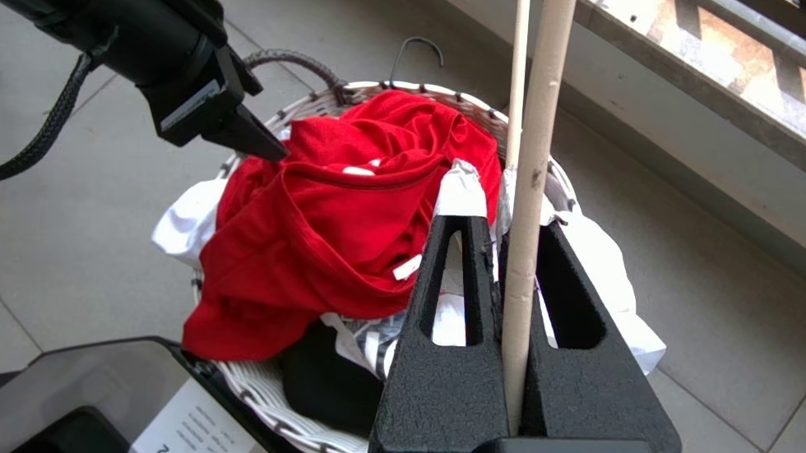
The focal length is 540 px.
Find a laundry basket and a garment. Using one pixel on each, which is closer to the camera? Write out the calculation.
Laundry basket: pixel (254, 376), depth ≈ 48.9 cm
Garment: pixel (323, 224), depth ≈ 40.9 cm
Depths: 40.9 < 48.9
Closer to the camera: garment
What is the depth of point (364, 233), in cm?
41.4
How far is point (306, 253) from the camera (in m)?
0.40
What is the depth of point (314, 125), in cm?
43.4
